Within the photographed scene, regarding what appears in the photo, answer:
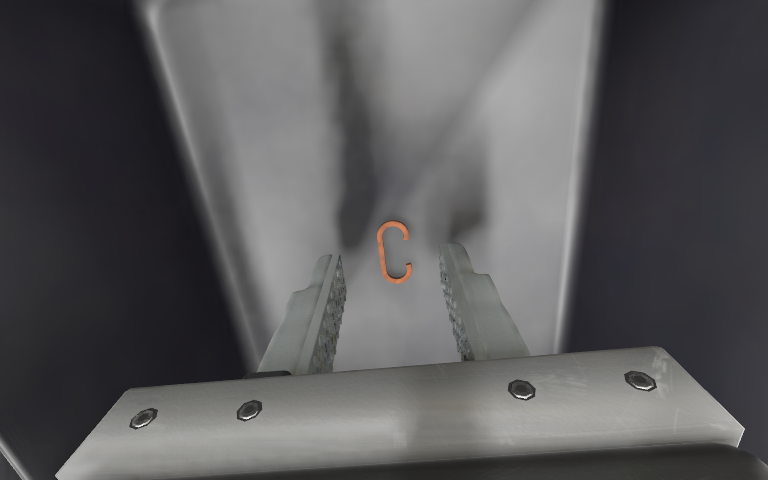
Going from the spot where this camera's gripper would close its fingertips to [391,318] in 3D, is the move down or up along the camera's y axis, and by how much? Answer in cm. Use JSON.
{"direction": "down", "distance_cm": 2.9}

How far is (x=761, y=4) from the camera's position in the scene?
0.087 metres

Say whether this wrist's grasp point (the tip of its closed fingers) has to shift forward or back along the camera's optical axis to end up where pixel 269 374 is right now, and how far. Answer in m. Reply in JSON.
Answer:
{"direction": "back", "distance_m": 0.073}

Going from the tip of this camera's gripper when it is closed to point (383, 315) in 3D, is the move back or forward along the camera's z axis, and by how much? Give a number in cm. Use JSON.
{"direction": "forward", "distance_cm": 3.3}

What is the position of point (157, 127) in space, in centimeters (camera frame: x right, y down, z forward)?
(-9.2, -4.6, 14.8)

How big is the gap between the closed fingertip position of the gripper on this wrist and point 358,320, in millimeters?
49

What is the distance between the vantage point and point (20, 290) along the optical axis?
0.096 meters

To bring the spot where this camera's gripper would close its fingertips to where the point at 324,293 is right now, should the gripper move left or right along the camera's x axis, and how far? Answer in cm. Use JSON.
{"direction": "left", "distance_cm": 2.5}

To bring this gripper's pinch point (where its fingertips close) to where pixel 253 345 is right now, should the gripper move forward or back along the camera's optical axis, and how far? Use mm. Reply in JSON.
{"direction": "forward", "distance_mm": 42}

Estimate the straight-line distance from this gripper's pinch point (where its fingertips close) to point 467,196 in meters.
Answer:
0.048

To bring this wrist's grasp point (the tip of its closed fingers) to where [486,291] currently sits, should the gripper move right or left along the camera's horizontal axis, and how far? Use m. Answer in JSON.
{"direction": "right", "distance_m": 0.030}

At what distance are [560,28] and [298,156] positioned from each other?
0.383 feet

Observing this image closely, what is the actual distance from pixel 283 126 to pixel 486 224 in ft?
0.335

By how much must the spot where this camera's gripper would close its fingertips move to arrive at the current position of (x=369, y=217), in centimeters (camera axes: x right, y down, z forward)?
(-1.0, -2.3, 1.0)

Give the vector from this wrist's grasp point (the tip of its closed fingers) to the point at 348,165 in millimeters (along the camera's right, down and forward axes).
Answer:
(-19, -46, 1)

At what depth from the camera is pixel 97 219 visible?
0.391ft

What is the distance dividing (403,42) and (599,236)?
0.381ft

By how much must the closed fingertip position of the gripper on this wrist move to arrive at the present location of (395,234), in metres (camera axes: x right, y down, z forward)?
(0.002, -0.015, 0.014)

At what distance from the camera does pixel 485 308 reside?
0.111m

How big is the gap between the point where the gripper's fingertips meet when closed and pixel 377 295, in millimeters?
33
